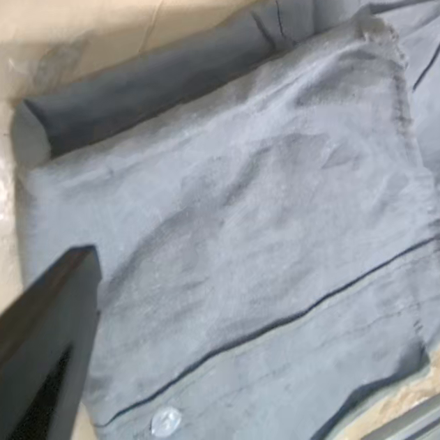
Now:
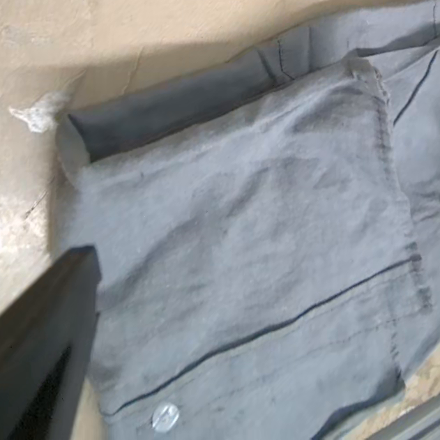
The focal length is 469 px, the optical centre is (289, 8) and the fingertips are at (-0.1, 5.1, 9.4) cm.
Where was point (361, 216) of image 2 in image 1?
[378, 195]
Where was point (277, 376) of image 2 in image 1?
[290, 369]
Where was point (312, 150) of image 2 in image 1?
[319, 125]
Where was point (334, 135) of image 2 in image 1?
[344, 107]
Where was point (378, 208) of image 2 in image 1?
[398, 185]
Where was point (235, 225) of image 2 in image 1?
[233, 215]
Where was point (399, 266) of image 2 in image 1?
[423, 246]
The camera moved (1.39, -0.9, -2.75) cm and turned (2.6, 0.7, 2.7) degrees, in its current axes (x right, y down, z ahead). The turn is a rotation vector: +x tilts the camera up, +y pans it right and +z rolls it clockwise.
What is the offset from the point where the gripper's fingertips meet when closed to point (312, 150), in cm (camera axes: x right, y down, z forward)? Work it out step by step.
In image 1: (319, 125)
Lens distortion: small
With the camera's turn undone = (319, 125) rotated by (-2.6, -0.7, -2.7) degrees = (320, 146)
Disparity in x = 320 - 312 = 8 px, too small to triangulate
Depth: about 24.3 cm
Right of the camera: about 1.2 cm
Down from the camera: about 6.9 cm
From the fingertips = (right, down, depth) - fingertips = (1.2, 6.9, 24.3) - (-0.1, 5.1, 9.4) = (1.3, 1.8, 14.9) cm
If I closed now, would that point be between the fingertips? no
